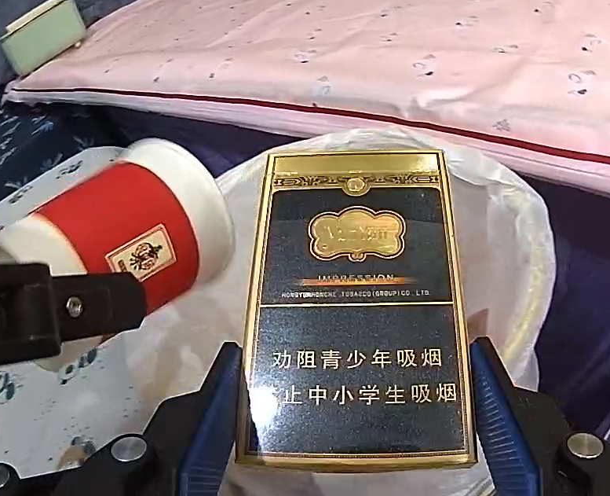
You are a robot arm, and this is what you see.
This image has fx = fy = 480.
Looking at this photo, what's the depth of the surface at (6, 329)? (in centimeters) Roughly is fine.
8cm

Quick one: depth of the surface at (6, 350)? (in centimeters) Roughly is fine.
8cm

Range to the surface at (367, 93)? (in centimeters) Roughly is fine.
34cm

Please tell me the depth of the surface at (513, 125) as seen from the camera. (in centimeters) Roughly is fine.
27cm

Please tell me the depth of the surface at (603, 468) as seen from the camera. (in centimeters) Roughly is fine.
6cm

